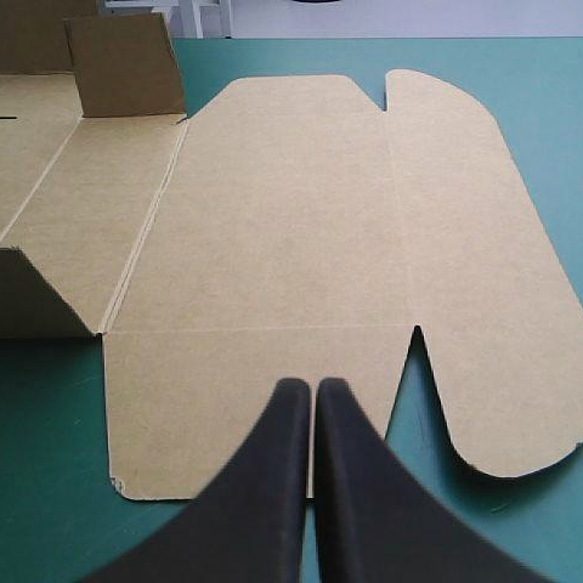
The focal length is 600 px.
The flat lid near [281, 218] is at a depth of 0.439 m.
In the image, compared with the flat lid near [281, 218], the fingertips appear lower.
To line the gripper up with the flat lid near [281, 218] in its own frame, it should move 0.019 m left and 0.051 m down.
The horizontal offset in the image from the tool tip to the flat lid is 0.019 m left.
